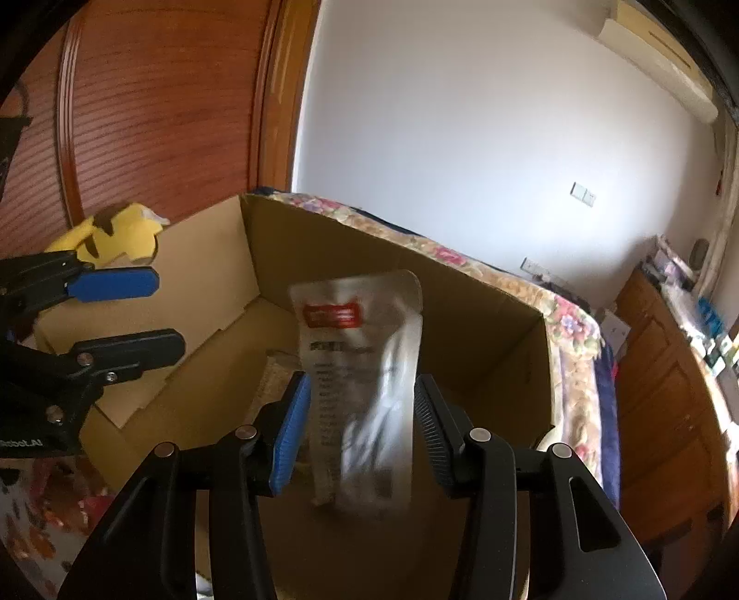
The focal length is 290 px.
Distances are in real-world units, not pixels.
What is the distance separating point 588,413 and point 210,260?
2.948 ft

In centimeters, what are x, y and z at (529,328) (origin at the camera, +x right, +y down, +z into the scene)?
(13.5, 1.9, 20.0)

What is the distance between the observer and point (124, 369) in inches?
3.19

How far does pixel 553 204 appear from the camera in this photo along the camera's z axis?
4.399 feet

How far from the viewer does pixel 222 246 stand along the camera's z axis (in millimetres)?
253

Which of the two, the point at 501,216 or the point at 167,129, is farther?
the point at 501,216

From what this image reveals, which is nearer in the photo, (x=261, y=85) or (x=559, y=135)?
(x=261, y=85)

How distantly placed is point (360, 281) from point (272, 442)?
0.298ft

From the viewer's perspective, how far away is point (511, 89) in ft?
3.547

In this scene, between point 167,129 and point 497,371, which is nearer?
point 497,371

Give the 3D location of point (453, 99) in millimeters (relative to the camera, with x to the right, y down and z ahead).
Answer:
(531, -1193, 1268)

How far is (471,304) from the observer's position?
0.706 feet

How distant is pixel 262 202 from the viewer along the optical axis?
0.820 feet

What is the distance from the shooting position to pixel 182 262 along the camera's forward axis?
21.3 cm

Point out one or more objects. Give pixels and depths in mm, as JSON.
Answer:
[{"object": "red label", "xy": [332, 315], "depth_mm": 140}]

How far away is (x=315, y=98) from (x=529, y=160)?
1471 millimetres

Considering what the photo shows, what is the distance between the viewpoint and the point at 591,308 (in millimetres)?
1470

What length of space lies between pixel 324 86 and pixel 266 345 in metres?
1.987
